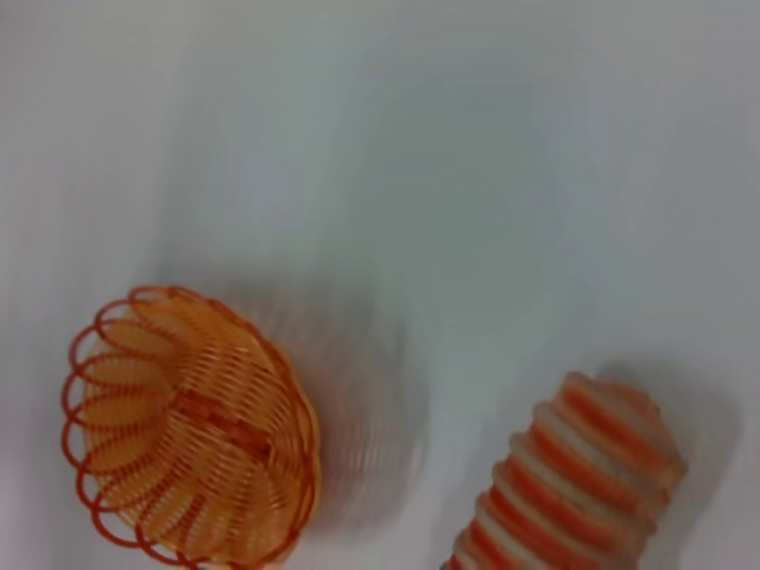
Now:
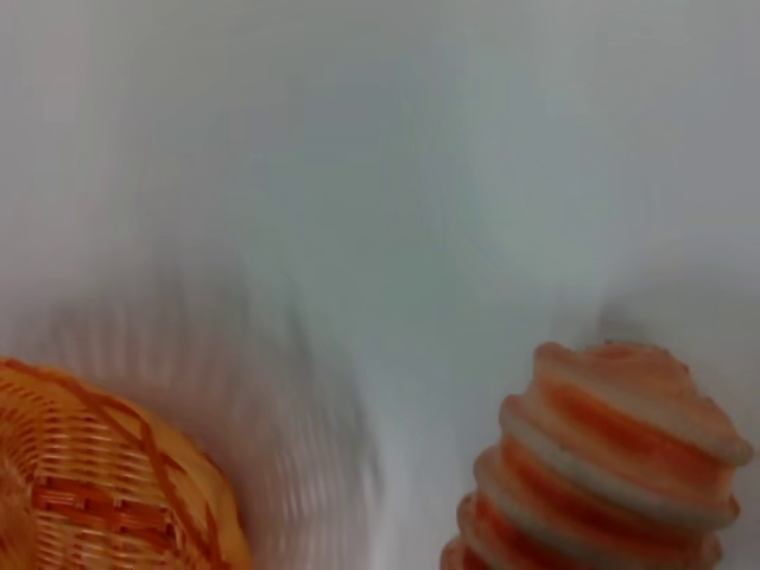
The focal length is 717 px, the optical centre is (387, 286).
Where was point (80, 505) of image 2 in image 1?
[205, 414]
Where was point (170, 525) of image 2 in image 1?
[269, 445]
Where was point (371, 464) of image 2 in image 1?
[422, 447]
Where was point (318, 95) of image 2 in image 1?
[469, 198]
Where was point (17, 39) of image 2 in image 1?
[274, 93]
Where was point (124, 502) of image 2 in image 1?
[240, 421]
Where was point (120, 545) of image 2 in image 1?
[225, 450]
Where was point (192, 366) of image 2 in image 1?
[319, 345]
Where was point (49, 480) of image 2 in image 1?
[190, 392]
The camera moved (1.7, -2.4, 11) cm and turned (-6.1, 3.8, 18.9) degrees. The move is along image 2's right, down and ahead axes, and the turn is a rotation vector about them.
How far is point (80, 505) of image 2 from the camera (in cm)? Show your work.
In image 1: (205, 414)
Lens distortion: small
Without the rotation = (205, 414) rotated by (6.1, -3.8, -18.9) degrees = (197, 399)
Parallax in x = 197 − 80 = 117 px
Pixels from centre = 197 − 387 = -190 px
Depth = (focal length × move right − pixels from centre × move ahead) ÷ parallax = (717 × 1.7 − (-190) × 11) ÷ 117 = (1218.9 − (-2090)) ÷ 117 = 3308.9 ÷ 117 = 28.3 cm
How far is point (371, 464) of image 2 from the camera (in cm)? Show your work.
In image 1: (422, 447)
Lens distortion: small
Without the rotation = (422, 447) rotated by (6.1, -3.8, -18.9) degrees = (412, 358)
Parallax in y = 358 − 464 = -106 px
Pixels from centre = 358 − 286 = 72 px
Depth = (focal length × move down − pixels from centre × move ahead) ÷ parallax = (717 × (-2.4) − 72 × 11) ÷ (-106) = (-1720.8 − 792) ÷ (-106) = -2512.8 ÷ (-106) = 23.7 cm
